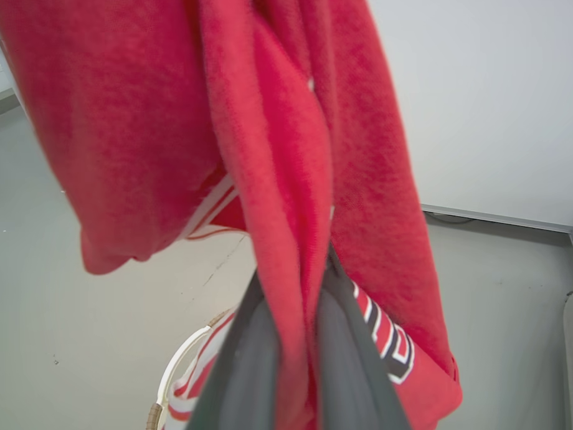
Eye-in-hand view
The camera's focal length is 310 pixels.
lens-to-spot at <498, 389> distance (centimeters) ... 47.0
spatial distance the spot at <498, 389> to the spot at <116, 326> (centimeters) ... 76.0
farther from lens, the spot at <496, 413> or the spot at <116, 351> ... spot at <116, 351>
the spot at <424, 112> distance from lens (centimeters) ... 57.0
